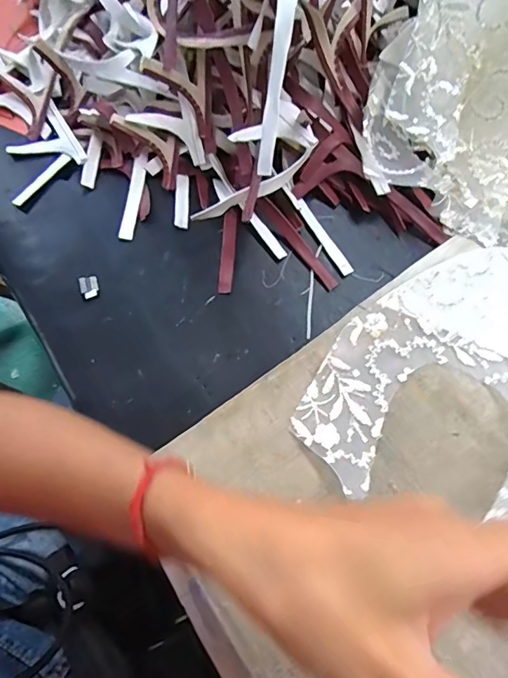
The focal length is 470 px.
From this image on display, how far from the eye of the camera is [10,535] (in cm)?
38.6

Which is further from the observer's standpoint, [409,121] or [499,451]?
[409,121]

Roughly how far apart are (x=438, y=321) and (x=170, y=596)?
32.2 cm

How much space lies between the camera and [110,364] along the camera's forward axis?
337 mm

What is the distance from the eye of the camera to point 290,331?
35.2cm

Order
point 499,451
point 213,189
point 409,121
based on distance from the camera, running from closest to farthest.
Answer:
point 499,451 < point 409,121 < point 213,189

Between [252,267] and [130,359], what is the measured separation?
11.6cm

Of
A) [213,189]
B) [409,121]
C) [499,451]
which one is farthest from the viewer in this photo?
[213,189]

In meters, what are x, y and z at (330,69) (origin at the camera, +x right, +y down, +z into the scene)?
(0.059, -0.208, 0.360)

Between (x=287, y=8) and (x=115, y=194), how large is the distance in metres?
0.190

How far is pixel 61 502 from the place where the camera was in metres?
0.206

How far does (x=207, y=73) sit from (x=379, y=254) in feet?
0.632

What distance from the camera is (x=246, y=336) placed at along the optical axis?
34.9cm

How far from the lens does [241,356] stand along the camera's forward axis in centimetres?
34.4

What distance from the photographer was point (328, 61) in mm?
356

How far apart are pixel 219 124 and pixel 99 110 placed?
0.100 metres

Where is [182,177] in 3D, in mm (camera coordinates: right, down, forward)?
(-59, -133, 386)

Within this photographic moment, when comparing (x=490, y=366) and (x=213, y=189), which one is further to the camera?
(x=213, y=189)

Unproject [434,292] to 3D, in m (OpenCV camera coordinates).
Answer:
(0.125, -0.032, 0.323)

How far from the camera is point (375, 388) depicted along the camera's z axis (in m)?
0.311

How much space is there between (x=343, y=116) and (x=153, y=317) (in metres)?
0.228

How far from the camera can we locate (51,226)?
1.220 ft
